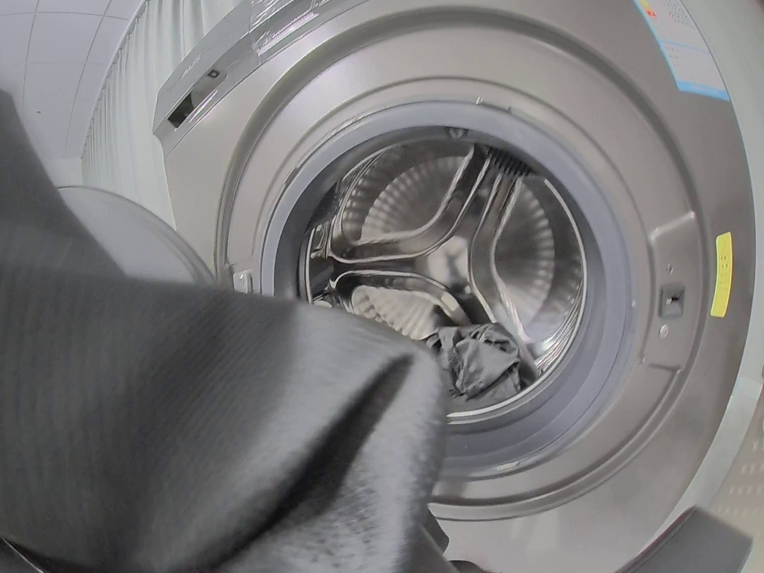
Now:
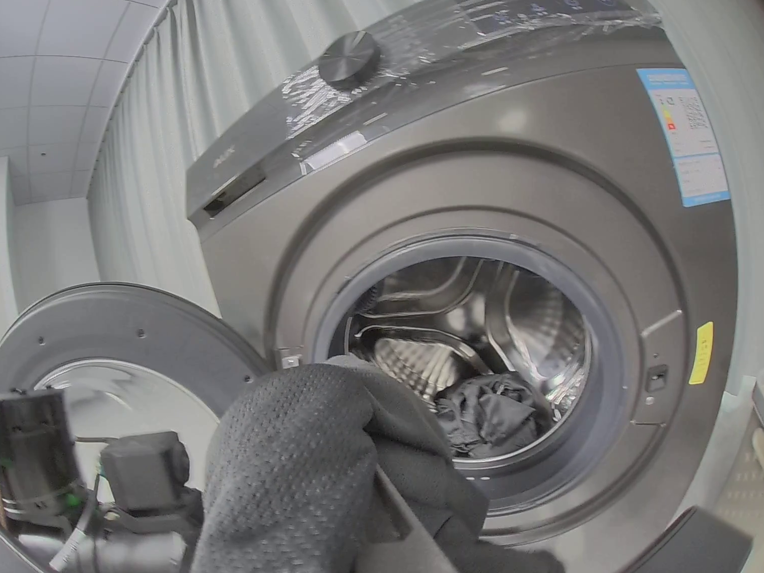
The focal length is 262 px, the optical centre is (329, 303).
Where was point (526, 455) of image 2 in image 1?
[507, 410]
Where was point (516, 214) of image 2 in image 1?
[485, 81]
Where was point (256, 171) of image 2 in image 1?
[217, 71]
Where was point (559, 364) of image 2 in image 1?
[551, 326]
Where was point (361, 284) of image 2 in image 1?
[312, 168]
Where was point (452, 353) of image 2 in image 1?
[435, 307]
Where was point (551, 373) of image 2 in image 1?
[540, 336]
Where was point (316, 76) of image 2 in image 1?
out of view
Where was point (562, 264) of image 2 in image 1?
[544, 134]
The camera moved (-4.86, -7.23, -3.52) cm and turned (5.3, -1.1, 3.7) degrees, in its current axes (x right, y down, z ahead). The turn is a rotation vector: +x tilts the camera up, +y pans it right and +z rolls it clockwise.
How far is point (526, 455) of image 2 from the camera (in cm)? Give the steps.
Match in image 1: (507, 410)
Lens distortion: too large to triangulate
Depth ~ 25.6 cm
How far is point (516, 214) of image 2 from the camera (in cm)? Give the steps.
Match in image 1: (485, 81)
Lens distortion: too large to triangulate
Depth ~ 17.1 cm
